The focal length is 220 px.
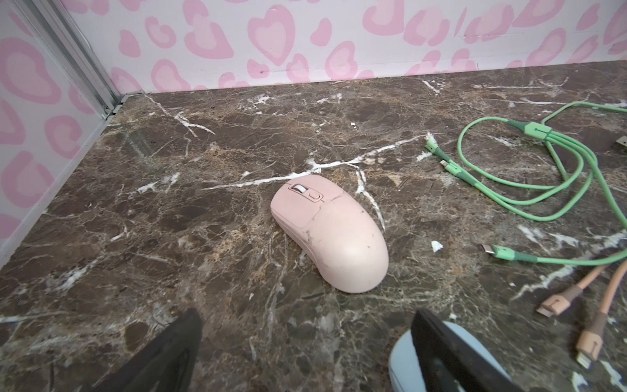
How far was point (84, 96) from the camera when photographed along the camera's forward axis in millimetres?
343

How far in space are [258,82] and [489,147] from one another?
1.176 feet

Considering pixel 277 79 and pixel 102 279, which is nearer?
pixel 102 279

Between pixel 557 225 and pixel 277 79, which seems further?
pixel 277 79

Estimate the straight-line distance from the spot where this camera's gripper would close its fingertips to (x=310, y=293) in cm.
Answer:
7.5

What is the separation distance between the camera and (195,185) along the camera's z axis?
0.233 metres

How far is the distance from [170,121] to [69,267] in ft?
0.642

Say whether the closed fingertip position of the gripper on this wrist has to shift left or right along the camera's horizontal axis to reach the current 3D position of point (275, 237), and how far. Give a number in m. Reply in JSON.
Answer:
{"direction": "left", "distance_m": 0.028}

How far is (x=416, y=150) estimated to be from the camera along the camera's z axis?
26.0 cm

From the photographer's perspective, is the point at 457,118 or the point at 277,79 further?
the point at 277,79

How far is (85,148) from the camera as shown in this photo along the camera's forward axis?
277 mm

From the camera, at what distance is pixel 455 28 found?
1.196ft

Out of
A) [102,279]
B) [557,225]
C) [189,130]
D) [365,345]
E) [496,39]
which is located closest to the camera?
[365,345]

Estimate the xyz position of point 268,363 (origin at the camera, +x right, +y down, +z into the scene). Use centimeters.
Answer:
(-2.4, 10.2, 14.2)

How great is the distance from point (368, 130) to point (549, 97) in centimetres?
28.5

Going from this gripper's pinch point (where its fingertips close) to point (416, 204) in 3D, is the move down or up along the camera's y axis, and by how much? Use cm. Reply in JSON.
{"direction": "up", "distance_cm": 4.2}

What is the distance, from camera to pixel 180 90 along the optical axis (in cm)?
39.2

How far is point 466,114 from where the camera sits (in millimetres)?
303

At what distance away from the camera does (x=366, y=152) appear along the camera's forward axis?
0.852 ft

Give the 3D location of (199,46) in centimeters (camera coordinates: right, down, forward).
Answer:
(-17.0, -21.9, 34.7)

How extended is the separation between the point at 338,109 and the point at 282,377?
0.952 ft

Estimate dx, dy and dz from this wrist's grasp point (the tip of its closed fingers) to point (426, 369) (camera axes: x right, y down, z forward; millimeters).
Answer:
(47, 14, -9)

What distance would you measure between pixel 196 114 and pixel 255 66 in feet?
0.442

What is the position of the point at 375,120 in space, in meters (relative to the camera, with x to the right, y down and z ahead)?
(0.093, -0.095, 0.298)

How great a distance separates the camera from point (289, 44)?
357mm

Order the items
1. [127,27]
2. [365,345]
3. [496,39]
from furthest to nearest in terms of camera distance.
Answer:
[496,39] > [127,27] > [365,345]

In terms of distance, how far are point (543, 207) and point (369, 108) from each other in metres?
0.214
